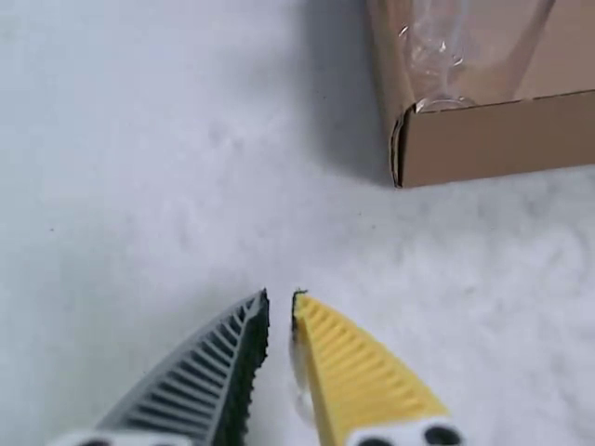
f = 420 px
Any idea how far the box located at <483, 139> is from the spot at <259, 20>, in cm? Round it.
15 centimetres
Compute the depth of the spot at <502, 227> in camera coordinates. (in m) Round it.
0.16 metres
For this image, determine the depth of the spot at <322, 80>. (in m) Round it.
0.21 metres
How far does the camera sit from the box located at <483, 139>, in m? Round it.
0.15 metres
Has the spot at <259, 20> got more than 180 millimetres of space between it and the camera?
yes
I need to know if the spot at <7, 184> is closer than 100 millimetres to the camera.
no
